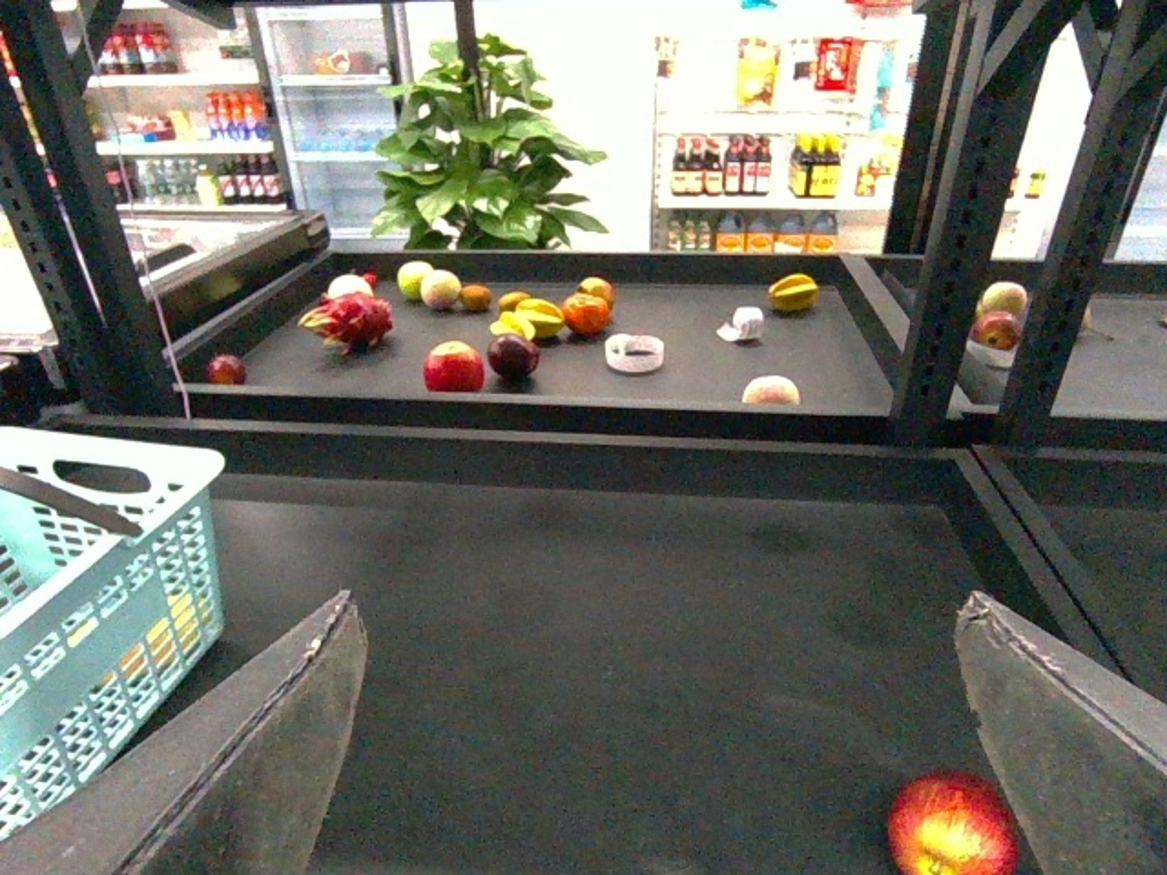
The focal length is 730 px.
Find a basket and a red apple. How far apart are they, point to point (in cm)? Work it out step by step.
Basket: at (106, 615), depth ≈ 52.1 cm
Red apple: at (451, 369), depth ≈ 106.9 cm
Difference in the image plane ≈ 28.0 cm
Depth difference = 106.9 − 52.1 = 54.8 cm
Total distance = √(difference in the image plane² + depth difference²) = √(28.0² + 54.8²) = 61.5 cm
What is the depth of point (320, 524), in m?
0.85
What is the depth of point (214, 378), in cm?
110.6
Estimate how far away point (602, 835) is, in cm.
52.7
